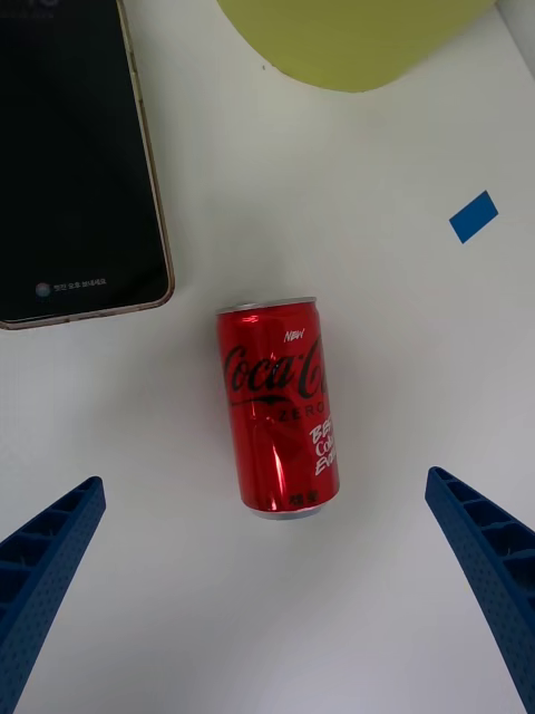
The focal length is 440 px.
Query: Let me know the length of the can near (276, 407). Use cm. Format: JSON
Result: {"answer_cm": 9.9}
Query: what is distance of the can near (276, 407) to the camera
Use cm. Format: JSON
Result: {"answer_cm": 20.4}
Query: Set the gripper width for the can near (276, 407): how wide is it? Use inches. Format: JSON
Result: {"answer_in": 1.9}
